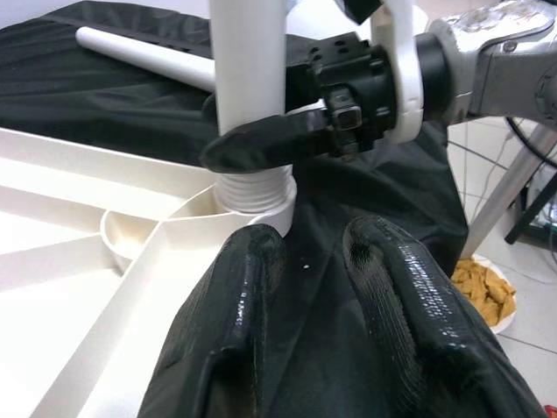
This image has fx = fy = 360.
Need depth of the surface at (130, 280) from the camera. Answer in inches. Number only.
7.3

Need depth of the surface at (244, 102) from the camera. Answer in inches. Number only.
7.6

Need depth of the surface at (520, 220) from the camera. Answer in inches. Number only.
37.3

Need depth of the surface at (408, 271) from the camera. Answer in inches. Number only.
2.6

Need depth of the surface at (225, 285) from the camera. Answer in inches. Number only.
2.6

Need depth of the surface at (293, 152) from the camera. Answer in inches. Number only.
7.5

